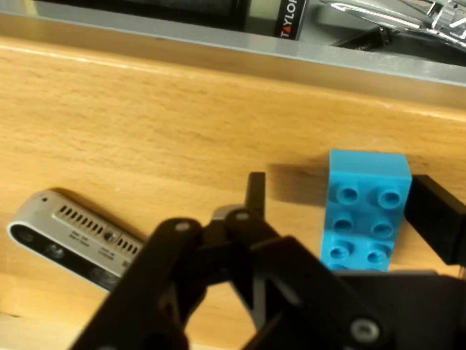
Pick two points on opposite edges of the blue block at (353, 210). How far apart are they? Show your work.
Physical size ≈ 3.3 cm
Endpoints: (325, 208), (403, 215)
Size in the image = √((403 − 325)² + (215 − 208)²) = 78 px
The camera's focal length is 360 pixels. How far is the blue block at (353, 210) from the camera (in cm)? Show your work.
Distance from the camera = focal length × physical size / size in the image = 360 × 3.3 / 78 = 15.2 cm
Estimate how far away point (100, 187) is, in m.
0.19
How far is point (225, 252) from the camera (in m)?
0.12
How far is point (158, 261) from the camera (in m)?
0.10
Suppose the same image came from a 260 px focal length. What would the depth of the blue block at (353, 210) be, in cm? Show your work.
Distance from the camera = focal length × physical size / size in the image = 260 × 3.3 / 78 = 11.0 cm
